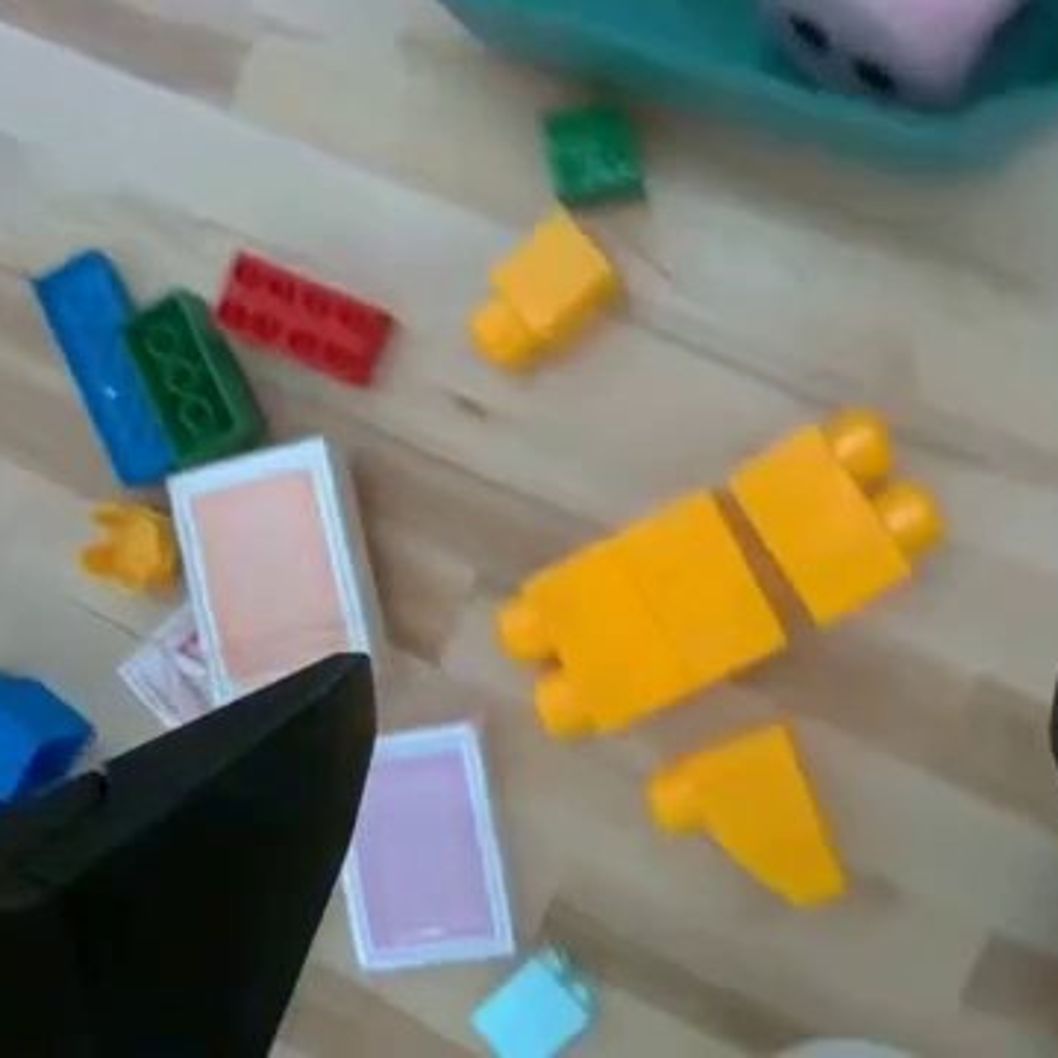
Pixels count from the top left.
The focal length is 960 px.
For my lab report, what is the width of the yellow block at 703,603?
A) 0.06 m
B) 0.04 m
A
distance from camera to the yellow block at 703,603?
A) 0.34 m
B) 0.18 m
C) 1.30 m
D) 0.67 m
A
